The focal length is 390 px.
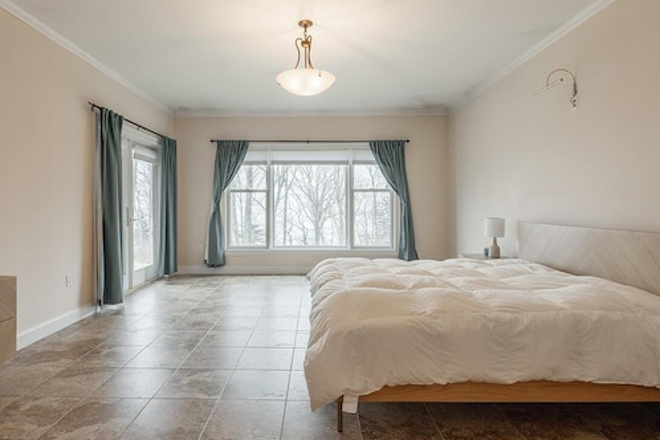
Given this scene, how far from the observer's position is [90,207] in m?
3.98

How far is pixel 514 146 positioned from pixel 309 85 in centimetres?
253

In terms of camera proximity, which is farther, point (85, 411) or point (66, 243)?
point (66, 243)

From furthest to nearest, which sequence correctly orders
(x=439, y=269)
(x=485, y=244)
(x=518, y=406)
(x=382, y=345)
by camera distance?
(x=485, y=244) → (x=439, y=269) → (x=518, y=406) → (x=382, y=345)

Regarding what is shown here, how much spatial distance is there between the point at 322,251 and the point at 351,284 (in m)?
3.93

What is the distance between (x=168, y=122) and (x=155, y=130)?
1.84ft

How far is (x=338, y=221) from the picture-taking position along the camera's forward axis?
6564mm

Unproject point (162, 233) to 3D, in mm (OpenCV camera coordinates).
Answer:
(-2590, 213, 5827)

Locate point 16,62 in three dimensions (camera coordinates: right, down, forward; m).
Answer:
(-2.51, -1.26, 2.94)

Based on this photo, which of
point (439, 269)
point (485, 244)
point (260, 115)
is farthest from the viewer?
point (260, 115)

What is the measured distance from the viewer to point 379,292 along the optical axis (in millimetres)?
2223

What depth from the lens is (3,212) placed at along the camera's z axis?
282 cm

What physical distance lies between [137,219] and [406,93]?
4121 millimetres

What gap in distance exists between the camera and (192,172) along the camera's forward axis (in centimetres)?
628

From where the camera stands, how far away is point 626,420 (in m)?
2.19

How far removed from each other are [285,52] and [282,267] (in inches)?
142

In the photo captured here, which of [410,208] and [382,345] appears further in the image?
[410,208]

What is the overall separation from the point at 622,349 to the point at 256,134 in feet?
17.9

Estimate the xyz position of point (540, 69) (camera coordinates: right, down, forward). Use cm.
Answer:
(203, -146, 388)

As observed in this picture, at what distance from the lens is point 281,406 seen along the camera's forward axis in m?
2.25

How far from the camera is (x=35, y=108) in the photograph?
10.3ft

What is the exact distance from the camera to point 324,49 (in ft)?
12.6
